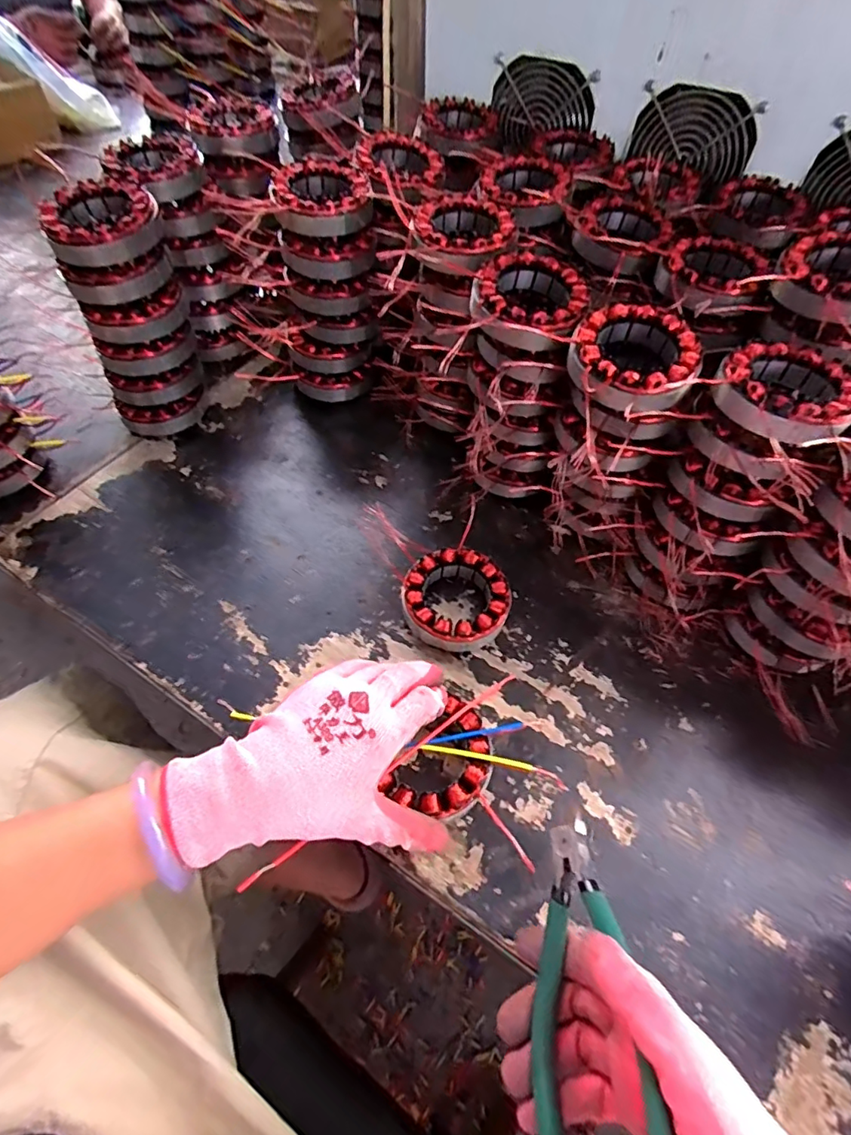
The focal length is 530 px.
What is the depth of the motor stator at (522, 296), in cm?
40.3
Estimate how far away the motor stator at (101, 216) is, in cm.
42.7
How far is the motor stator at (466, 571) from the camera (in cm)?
44.2
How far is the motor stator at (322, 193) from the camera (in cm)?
47.2
